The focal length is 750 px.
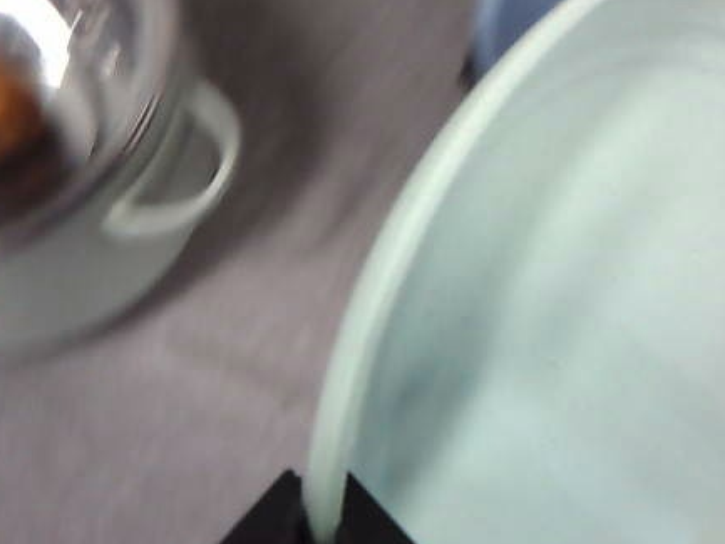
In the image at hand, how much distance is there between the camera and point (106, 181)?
0.302m

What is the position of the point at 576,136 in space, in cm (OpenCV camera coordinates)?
(3.8, -2.4, 13.9)

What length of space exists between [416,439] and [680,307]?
0.231ft

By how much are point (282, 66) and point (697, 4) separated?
1.225 feet

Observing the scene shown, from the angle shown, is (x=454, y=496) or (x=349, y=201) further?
(x=349, y=201)

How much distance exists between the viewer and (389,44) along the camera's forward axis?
0.494 m

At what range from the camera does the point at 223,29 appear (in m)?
0.489

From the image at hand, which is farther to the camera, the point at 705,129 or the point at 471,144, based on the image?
the point at 705,129

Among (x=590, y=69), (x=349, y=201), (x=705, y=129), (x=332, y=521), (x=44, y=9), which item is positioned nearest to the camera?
(x=332, y=521)

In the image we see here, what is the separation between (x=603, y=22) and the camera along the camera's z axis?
4.92 inches

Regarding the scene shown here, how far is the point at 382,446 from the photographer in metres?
0.133

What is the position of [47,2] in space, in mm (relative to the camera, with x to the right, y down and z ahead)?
(-163, -140, 392)

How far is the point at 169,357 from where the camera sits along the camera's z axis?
0.409 metres

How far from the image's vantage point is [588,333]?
166 mm

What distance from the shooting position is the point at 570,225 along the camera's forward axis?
0.492 ft

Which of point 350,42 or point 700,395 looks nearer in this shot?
point 700,395

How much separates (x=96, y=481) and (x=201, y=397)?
6.9 centimetres

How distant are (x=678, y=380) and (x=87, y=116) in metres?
0.357

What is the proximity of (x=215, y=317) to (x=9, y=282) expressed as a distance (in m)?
0.135

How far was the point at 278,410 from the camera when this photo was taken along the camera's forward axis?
404mm

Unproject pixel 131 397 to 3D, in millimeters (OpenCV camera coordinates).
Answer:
(-125, 68, 400)

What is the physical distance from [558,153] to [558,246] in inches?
0.79

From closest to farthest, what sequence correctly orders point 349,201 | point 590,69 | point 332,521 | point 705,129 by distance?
point 332,521
point 590,69
point 705,129
point 349,201
